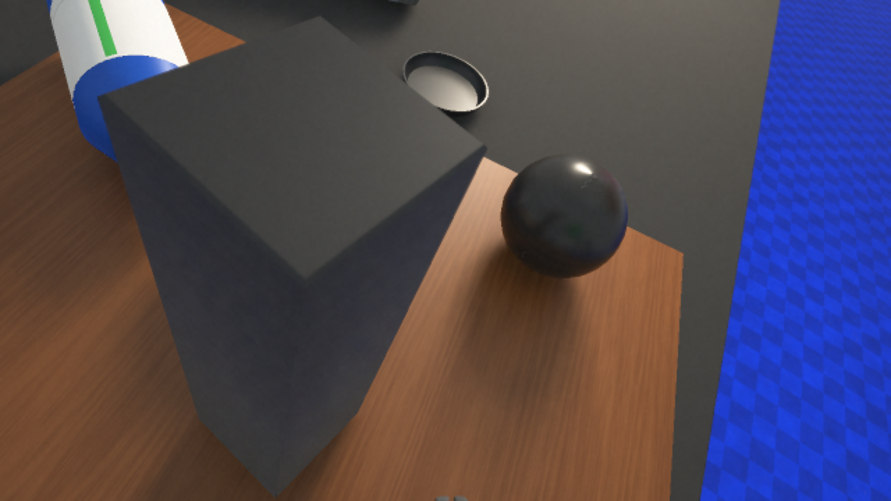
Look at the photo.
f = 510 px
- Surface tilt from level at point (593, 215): 36°
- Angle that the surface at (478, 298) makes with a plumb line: 90°
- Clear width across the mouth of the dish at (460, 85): 5.9 centimeters
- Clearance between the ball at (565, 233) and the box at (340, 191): 10.9 centimeters
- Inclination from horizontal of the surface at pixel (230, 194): 0°
